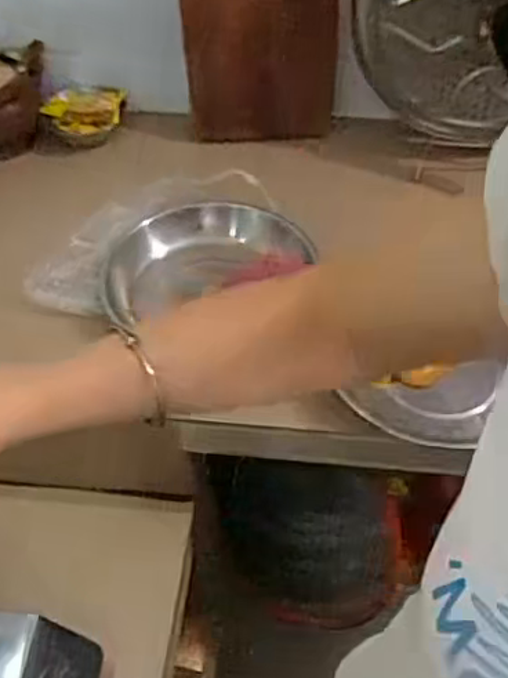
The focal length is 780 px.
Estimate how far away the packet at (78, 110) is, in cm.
98.3
